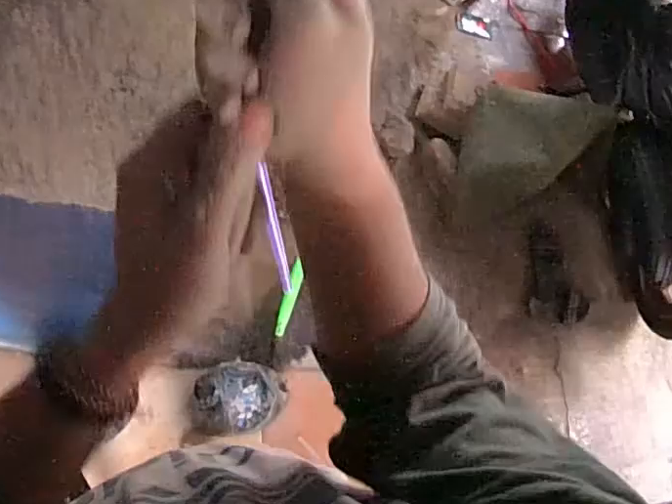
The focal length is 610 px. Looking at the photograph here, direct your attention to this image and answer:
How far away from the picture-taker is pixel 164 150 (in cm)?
24.9

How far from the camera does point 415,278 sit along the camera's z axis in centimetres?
33.0

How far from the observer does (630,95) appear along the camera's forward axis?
156.8 cm

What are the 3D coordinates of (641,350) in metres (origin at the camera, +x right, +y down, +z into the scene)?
(0.987, 0.367, 1.771)

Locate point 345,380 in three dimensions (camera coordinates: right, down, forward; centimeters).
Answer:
(0.7, 7.8, 35.7)

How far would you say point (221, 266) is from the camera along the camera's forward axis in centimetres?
25.6

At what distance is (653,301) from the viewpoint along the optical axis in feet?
5.713

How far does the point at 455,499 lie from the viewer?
0.925ft

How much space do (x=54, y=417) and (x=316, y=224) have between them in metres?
0.168

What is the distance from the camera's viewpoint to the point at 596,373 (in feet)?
5.515

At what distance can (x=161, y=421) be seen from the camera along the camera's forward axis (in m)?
1.253

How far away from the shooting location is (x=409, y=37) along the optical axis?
197.8 centimetres

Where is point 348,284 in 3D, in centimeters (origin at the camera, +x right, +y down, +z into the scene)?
(0.7, 1.8, 32.1)

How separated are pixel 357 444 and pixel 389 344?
2.85 inches
